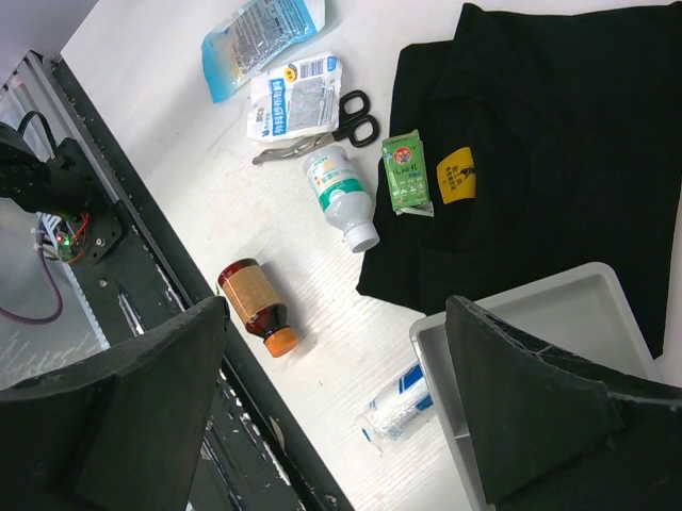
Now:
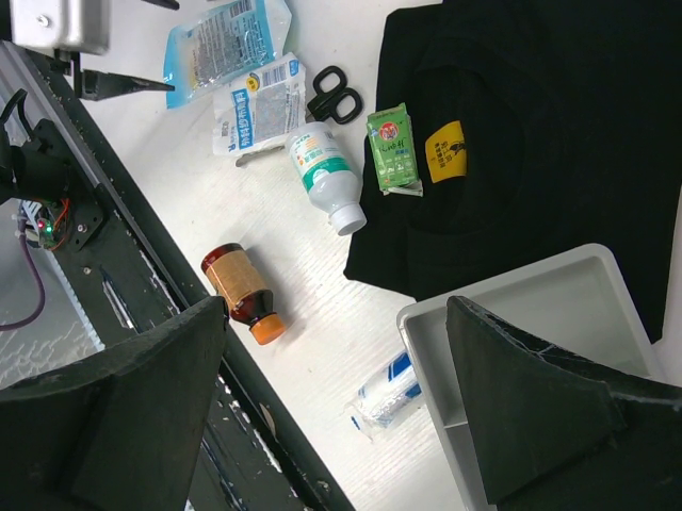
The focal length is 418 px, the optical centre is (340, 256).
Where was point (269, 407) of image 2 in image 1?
[278, 420]
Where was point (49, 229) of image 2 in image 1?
[67, 242]
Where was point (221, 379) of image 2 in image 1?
[232, 391]
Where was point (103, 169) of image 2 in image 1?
[123, 186]
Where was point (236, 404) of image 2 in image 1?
[246, 416]
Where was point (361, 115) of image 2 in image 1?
[378, 140]
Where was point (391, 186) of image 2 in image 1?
[404, 207]
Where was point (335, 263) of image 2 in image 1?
[347, 279]
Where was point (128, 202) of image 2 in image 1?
[146, 218]
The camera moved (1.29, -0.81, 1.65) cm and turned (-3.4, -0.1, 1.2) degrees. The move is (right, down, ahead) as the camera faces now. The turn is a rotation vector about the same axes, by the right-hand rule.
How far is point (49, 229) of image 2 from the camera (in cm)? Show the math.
Match in image 1: (67, 242)
Lens distortion: small
Corrected for the turn = (67, 242) rotated by (3.4, 0.1, -1.2) degrees = (67, 223)
Parallax in x = 67 - 49 = 18 px
Pixels from centre = 67 - 340 = -273 px
Depth = (focal length * move right - pixels from centre * move ahead) / parallax = (418 * 1.29 - (-273) * 1.65) / 18 = (539.22 - (-450.45)) / 18 = 989.67 / 18 = 55.0 cm
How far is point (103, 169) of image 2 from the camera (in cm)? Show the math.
Match in image 1: (123, 186)
Lens distortion: small
Corrected for the turn = (123, 186) rotated by (3.4, 0.1, -1.2) degrees = (120, 165)
Parallax in x = 120 - 103 = 17 px
Pixels from centre = 120 - 340 = -220 px
Depth = (focal length * move right - pixels from centre * move ahead) / parallax = (418 * 1.29 - (-220) * 1.65) / 17 = (539.22 - (-363)) / 17 = 902.22 / 17 = 53.1 cm
